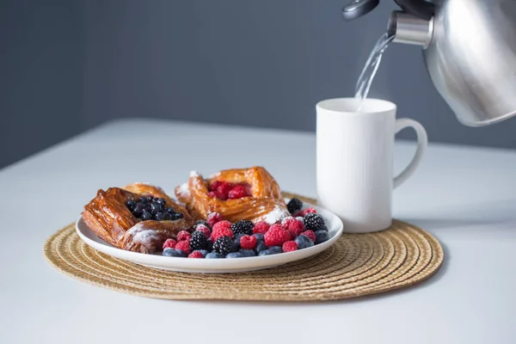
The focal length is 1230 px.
> Give me the depth of the white plate.
1.015 m.
> Give me the depth of the round placemat at column 281, row 282.
1.020 m.
> Give me the depth of the white ceramic mug.
1.155 m.
